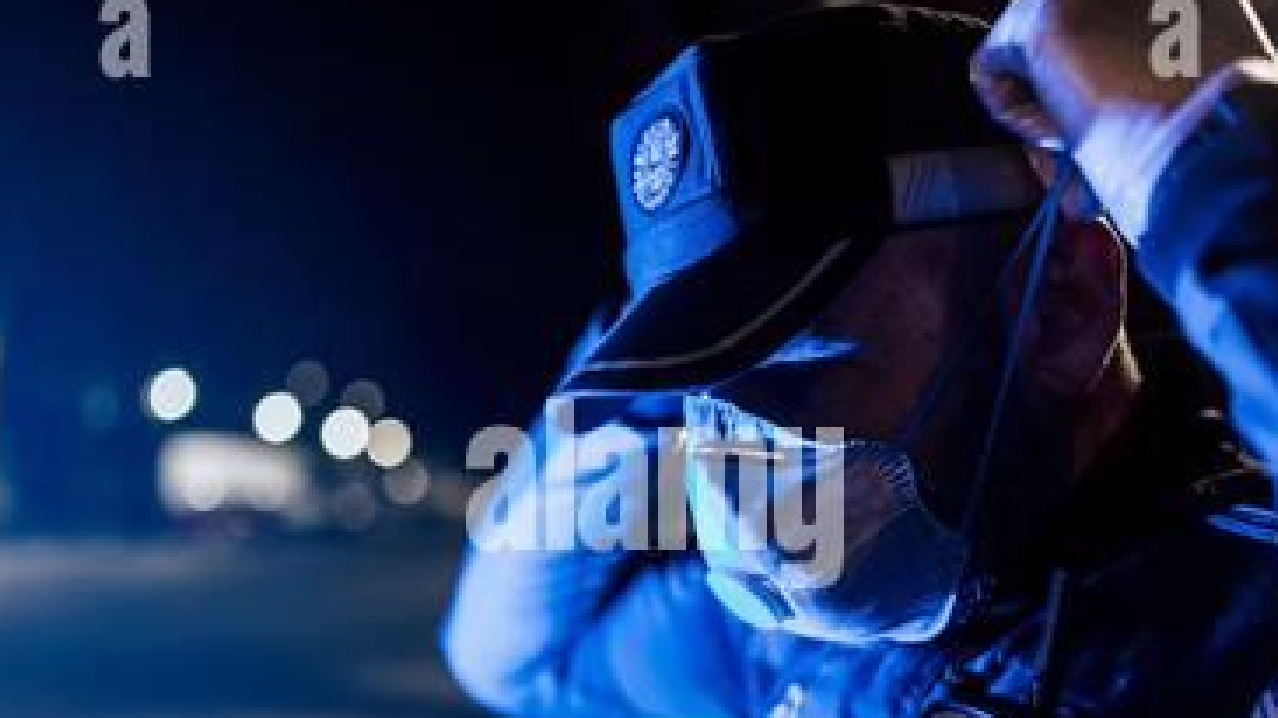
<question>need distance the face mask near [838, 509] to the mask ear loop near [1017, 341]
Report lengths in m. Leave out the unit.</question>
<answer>0.09</answer>
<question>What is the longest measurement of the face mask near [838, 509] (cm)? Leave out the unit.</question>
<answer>21</answer>
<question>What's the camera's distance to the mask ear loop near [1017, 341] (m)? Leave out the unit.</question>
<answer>0.73</answer>
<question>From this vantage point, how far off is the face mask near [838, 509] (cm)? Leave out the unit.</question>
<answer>75</answer>
